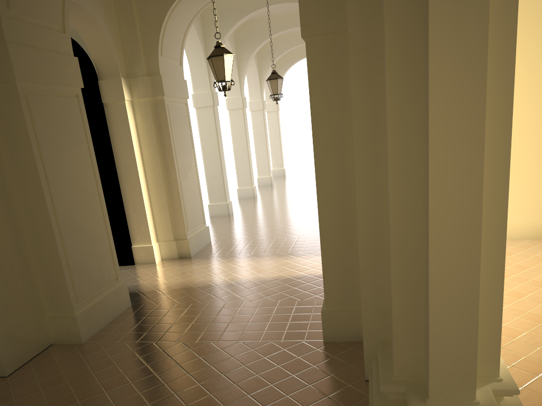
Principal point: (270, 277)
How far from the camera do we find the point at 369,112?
4.14 metres

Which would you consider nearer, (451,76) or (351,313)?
(451,76)

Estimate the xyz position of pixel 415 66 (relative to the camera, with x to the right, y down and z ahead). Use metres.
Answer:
(1.02, -1.49, 3.28)

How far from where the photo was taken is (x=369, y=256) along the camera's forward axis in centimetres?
455

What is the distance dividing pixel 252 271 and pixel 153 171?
338 cm

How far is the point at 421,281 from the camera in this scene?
3.77 m

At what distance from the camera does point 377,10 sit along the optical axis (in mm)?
3873

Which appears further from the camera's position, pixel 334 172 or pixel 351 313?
pixel 351 313

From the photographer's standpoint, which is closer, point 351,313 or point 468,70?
point 468,70

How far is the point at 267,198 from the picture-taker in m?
18.8

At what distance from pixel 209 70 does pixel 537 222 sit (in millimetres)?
10492

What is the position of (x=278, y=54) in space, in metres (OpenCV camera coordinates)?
(0.35, -10.14, 21.09)

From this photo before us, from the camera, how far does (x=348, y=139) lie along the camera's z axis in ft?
17.0

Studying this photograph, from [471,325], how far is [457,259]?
0.53m

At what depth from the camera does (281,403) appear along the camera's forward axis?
15.6 feet

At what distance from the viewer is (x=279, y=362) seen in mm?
5583

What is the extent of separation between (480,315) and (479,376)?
560 mm

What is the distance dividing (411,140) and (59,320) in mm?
5480

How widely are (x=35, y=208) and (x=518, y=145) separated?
27.9 ft

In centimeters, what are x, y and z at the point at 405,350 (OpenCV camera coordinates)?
(116, 63, 398)

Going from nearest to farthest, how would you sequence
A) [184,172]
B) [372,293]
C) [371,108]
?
1. [371,108]
2. [372,293]
3. [184,172]

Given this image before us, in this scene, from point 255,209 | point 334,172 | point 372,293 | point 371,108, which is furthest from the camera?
point 255,209

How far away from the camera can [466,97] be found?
2974 millimetres
